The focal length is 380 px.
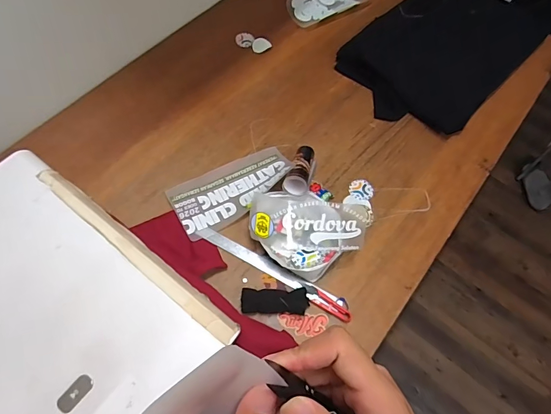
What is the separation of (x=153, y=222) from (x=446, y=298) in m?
1.281

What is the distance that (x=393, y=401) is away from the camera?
0.656 ft

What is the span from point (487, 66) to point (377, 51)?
589mm

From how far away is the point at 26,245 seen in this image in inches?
23.08

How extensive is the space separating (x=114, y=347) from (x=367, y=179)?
632 millimetres

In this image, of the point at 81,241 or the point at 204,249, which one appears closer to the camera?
the point at 81,241

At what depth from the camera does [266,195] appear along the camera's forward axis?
2.630 feet

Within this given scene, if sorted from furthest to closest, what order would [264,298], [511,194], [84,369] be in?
[511,194]
[264,298]
[84,369]

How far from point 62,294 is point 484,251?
67.62 inches

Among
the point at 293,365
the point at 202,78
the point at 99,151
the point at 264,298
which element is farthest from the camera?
the point at 202,78

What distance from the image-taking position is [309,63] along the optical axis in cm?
105.7

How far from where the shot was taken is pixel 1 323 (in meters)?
0.523

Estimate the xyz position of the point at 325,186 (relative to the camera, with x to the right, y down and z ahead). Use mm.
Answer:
(113, -45, 870)

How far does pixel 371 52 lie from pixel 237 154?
0.480 m

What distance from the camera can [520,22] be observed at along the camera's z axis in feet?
4.232

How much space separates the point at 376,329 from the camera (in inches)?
28.97

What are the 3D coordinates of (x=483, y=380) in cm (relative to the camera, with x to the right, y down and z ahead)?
(79.1, 66.2, 146.0)

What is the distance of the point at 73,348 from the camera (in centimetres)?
52.6

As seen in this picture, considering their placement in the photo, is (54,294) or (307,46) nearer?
(54,294)

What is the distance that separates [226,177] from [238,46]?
437mm

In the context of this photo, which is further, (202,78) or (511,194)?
(511,194)

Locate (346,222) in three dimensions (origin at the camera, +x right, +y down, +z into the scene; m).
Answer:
(0.145, 0.032, 0.783)

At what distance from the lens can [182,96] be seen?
99.1 centimetres
